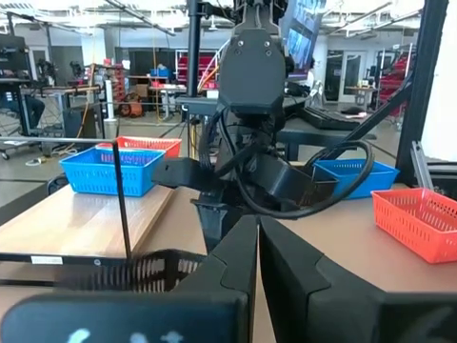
(1) Tell me whether the jaws would still fall short of the orange basket @ (x=448, y=232) once pushed 64 centimeters along their axis. (Y/N)
Solution: N
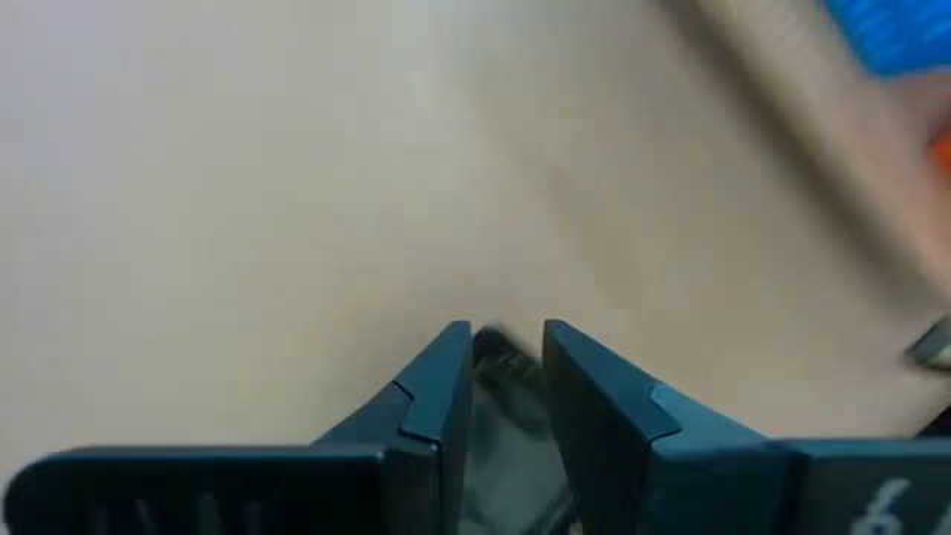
(2) Tell me whether the jaws would still fall short of the blue basket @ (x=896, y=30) once pushed 9 centimeters along their axis. (Y/N)
Solution: Y
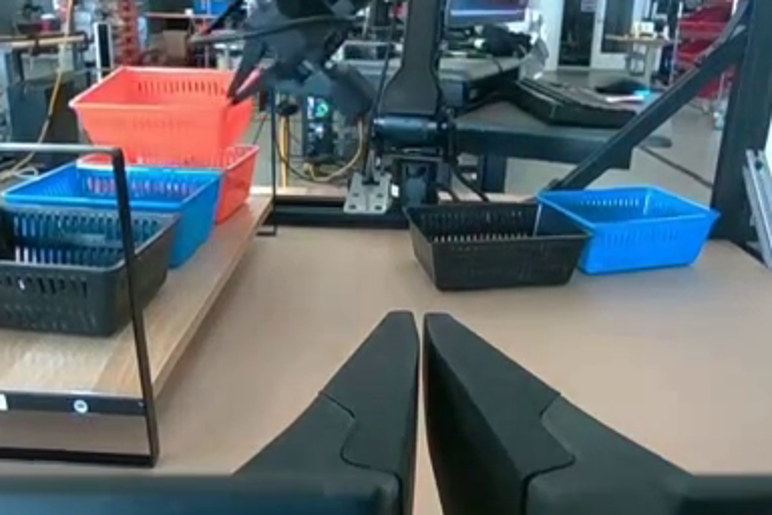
(3) Tell me whether the jaws would still fall short of the black basket @ (x=15, y=268) once pushed 65 centimeters along their axis. (Y/N)
Solution: N
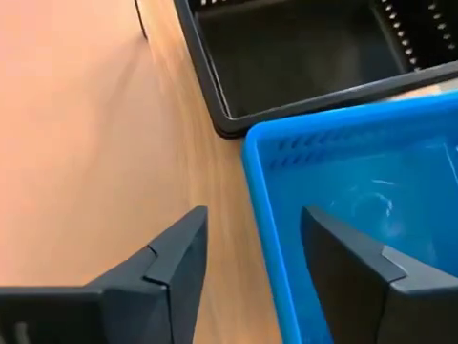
(4) Tell me whether the jaws would still fall short of the black basket @ (x=295, y=56) once pushed 30 centimeters along their axis. (Y/N)
Solution: N
